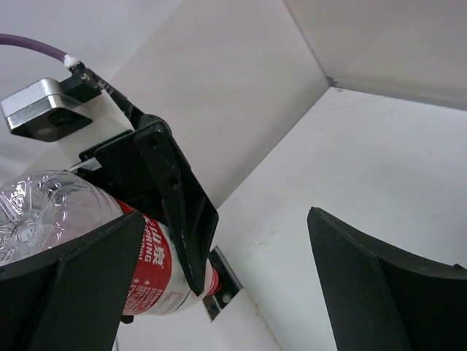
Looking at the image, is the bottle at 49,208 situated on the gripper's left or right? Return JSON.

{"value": "left"}

